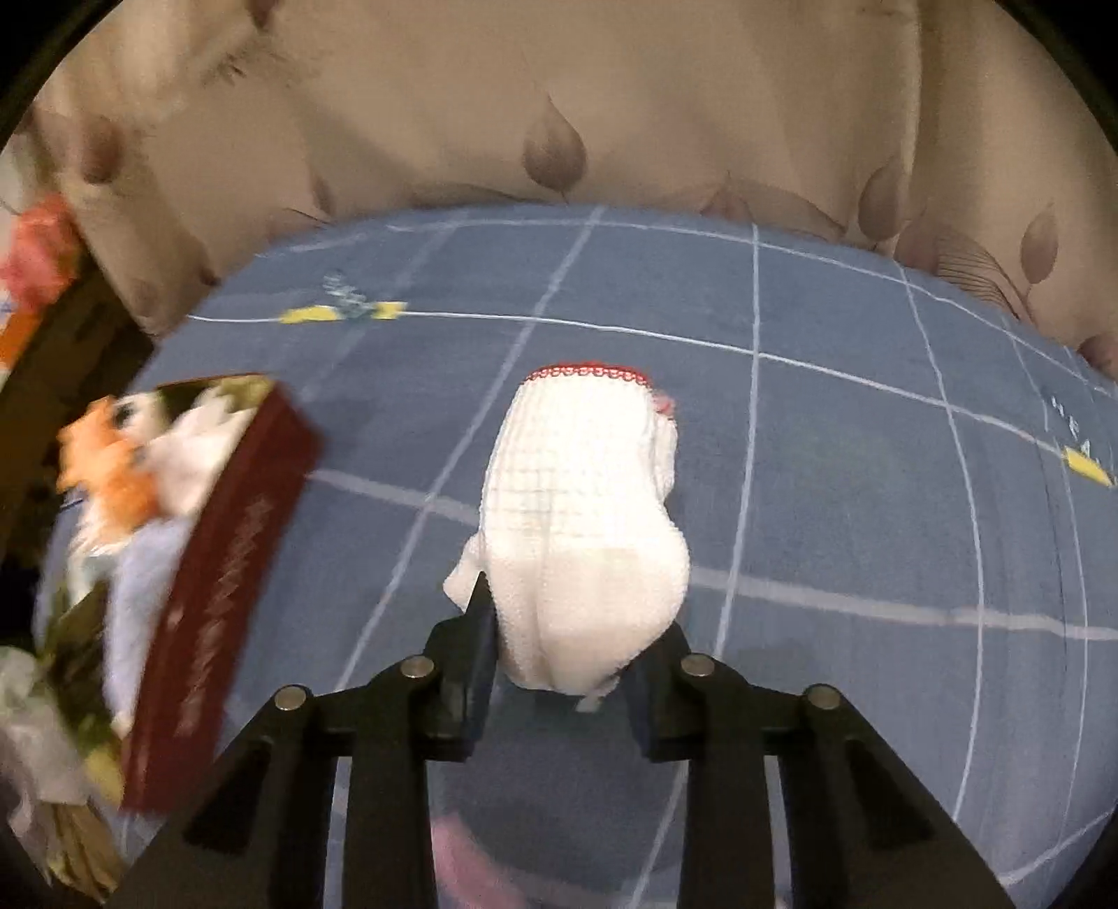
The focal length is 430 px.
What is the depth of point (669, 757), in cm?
6.4
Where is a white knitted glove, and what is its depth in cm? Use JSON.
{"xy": [580, 550], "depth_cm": 9.2}
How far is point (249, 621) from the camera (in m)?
0.16
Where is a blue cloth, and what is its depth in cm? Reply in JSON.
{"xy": [891, 544], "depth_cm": 13.9}
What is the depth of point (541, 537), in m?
0.10
